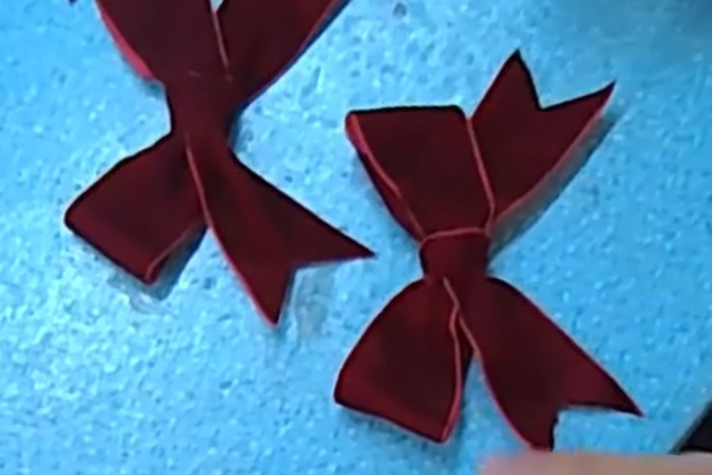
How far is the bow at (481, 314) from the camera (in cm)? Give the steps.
Edges: (519, 53), (519, 438)
Physical span ≈ 12.8 cm
Span in pixels = 438 − 53 = 385 px
Focal length ≈ 1050 px
Distance from the camera = focal length × physical span ÷ span in pixels = 1050 × 12.8 ÷ 385 = 34.9 cm
